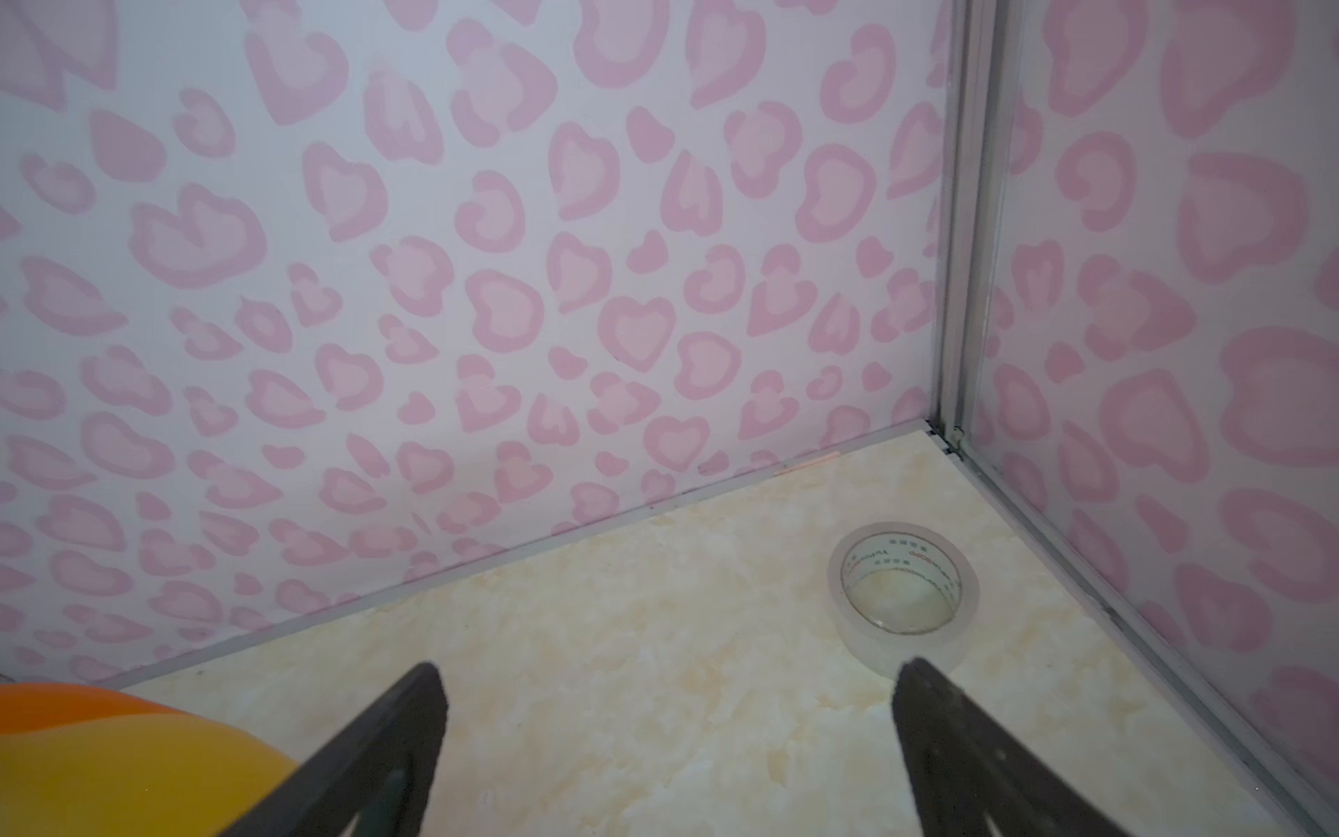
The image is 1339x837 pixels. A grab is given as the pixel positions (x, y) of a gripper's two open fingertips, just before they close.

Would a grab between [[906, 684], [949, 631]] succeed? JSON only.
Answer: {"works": false, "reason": "finger_hits_object"}

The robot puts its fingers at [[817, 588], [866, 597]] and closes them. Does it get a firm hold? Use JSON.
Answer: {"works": true}

